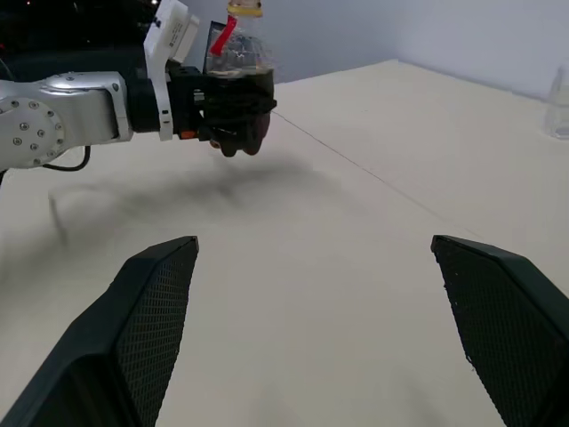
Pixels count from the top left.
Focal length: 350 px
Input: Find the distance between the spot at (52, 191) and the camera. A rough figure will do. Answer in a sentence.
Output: It's roughly 407mm from the lens.
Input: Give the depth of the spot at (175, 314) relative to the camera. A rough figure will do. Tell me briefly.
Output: Close to 84mm.
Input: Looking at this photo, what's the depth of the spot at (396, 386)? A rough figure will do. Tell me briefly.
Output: Approximately 207mm.
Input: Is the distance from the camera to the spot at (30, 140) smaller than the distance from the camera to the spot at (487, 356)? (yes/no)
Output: No.
